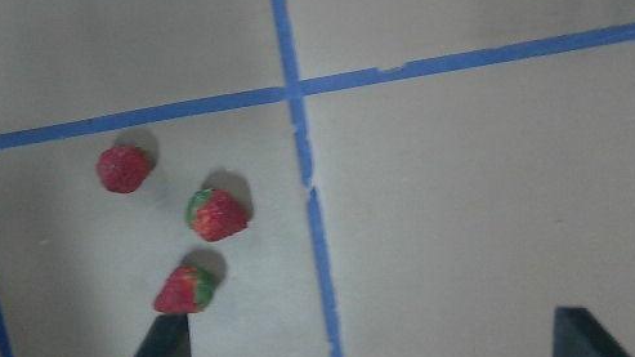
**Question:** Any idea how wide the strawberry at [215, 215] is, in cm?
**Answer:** 3.4 cm

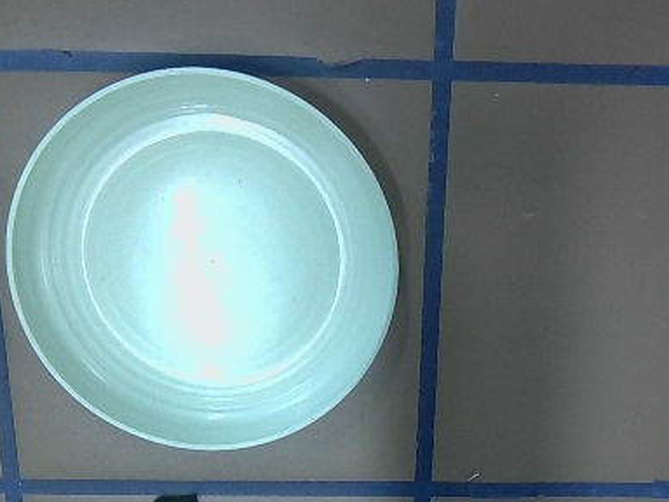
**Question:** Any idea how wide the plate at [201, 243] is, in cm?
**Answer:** 19.5 cm

